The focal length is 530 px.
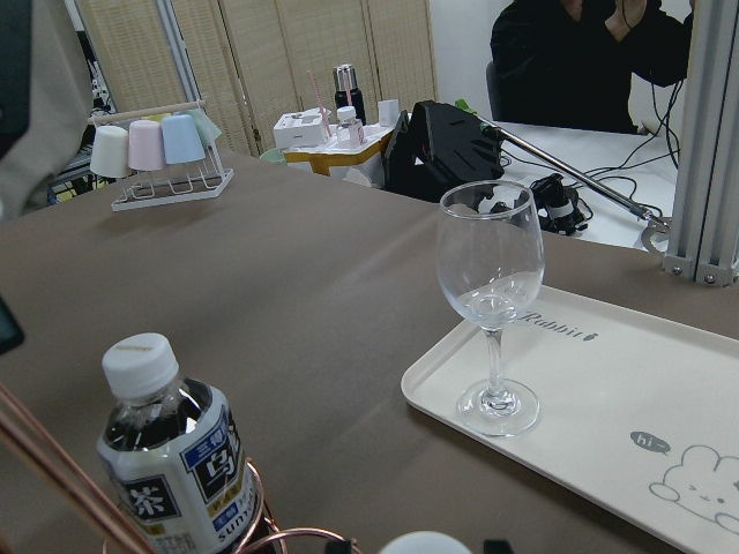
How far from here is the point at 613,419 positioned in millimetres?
431

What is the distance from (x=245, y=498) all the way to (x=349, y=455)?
0.173 meters

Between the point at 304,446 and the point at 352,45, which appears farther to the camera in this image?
the point at 352,45

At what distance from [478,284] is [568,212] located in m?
0.534

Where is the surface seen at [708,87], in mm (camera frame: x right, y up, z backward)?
(304, 169, -478)

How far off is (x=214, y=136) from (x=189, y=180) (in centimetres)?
10.4

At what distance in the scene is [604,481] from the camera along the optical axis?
1.259ft

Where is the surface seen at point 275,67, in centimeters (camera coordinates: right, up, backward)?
(-36.2, 78.8, -202.2)

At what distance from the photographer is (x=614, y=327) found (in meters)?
0.526

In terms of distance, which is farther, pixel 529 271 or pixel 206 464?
pixel 529 271

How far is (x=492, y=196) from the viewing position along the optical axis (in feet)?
1.283

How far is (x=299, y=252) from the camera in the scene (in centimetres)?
78.9

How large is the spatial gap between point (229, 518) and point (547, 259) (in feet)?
1.648

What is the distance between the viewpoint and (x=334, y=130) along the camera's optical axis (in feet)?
4.080

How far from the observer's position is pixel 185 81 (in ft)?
4.222

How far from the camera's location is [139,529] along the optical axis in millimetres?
267

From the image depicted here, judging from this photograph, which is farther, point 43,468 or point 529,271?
point 529,271

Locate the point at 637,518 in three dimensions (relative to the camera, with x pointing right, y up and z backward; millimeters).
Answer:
(174, -159, -347)

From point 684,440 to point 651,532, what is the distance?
0.093 m

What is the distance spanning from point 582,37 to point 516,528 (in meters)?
1.446

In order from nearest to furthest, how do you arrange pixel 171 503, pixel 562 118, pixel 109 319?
1. pixel 171 503
2. pixel 109 319
3. pixel 562 118

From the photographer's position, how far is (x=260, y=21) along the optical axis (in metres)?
1.910

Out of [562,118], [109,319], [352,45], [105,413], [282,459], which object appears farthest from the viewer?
[352,45]
